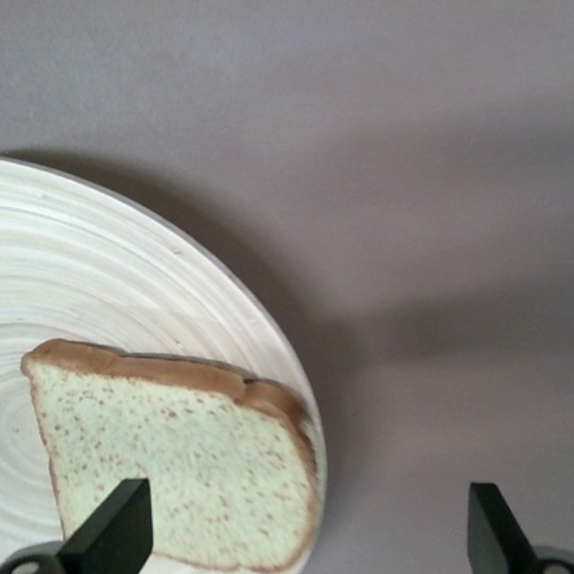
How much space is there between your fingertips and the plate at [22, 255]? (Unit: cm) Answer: 17.9
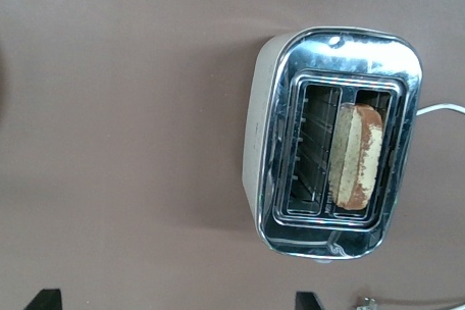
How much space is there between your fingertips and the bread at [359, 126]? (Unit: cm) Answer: 27.8
